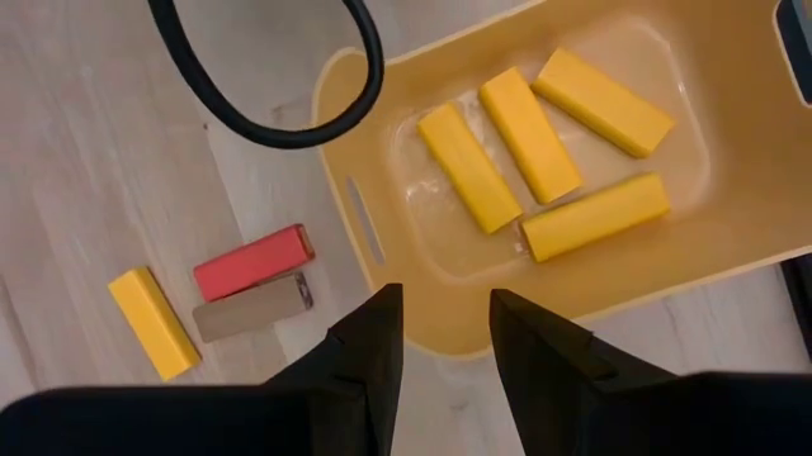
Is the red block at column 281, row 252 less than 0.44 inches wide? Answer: No.
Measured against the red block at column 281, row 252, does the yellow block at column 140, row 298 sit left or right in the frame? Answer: Left.
